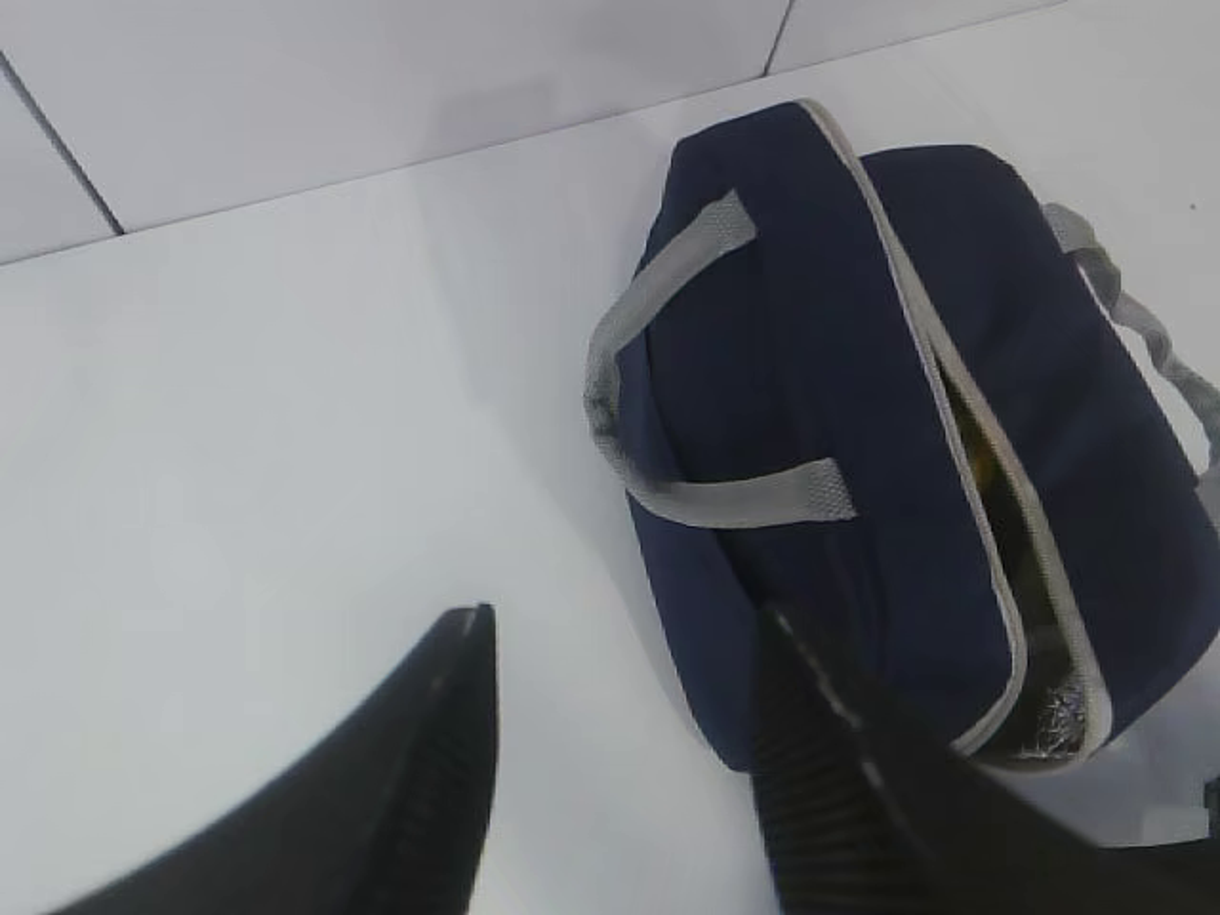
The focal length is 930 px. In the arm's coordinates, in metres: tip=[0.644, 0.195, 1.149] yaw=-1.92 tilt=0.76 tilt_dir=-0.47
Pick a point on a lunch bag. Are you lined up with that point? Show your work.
Lunch bag: at (839, 382)
Spot straight below the gripper: (524, 769)
Offset right in the image ≈ 0.075 m
Offset up in the image ≈ 0.098 m
Image right, in the arm's axes = (cos(yaw), sin(yaw)) = (cos(-1.92), sin(-1.92)) = (-0.342, -0.940)
Image up, in the arm's axes = (-sin(yaw), cos(yaw)) = (0.940, -0.342)
Move = offset right · image right + offset up · image up = 0.075 · (-0.342, -0.940) + 0.098 · (0.940, -0.342) = (0.066, -0.104) m
Target = tip + move = (0.644, 0.195) + (0.066, -0.104) = (0.710, 0.091) m
Length of the move = √(0.066² + (-0.104)²) = 0.123 m
Lined up (within 0.02 m)? 0.123 ≥ 0.02, so no
